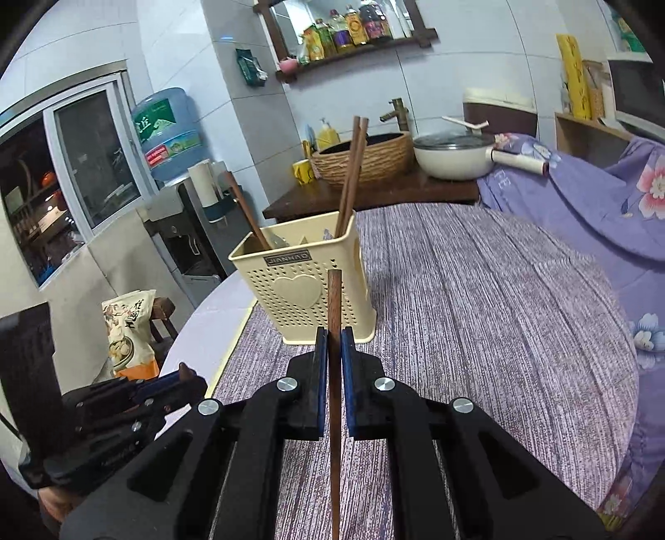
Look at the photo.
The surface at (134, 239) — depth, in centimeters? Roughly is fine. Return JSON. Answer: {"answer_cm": 89}
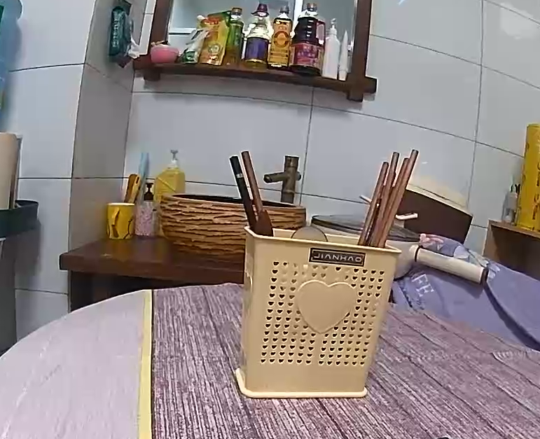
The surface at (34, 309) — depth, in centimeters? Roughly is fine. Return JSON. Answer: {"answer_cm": 101}
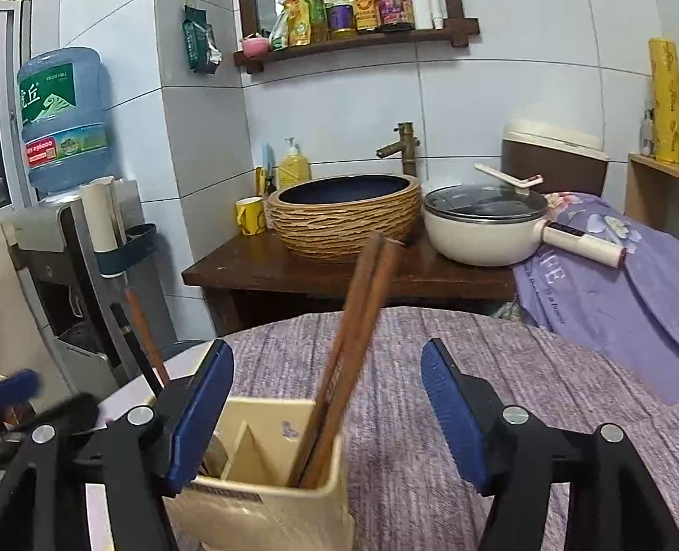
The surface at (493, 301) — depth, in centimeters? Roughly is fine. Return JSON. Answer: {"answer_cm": 68}
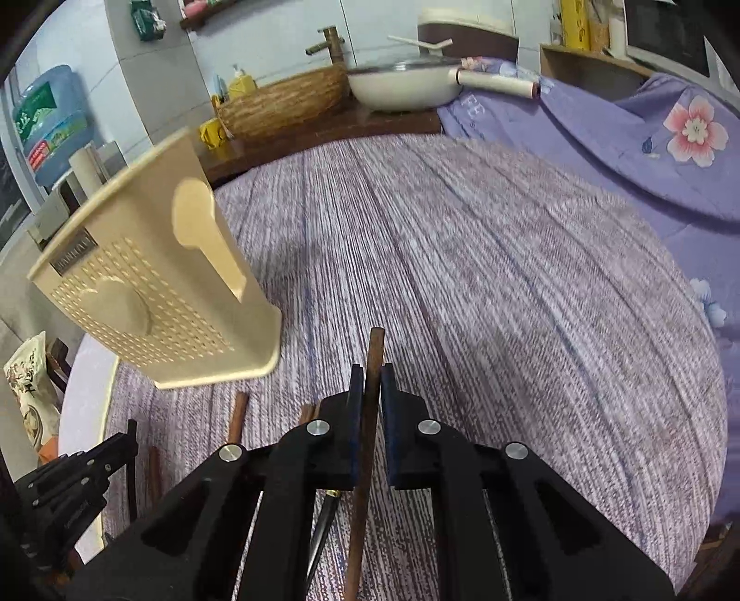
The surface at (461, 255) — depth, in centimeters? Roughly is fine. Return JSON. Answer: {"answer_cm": 22}
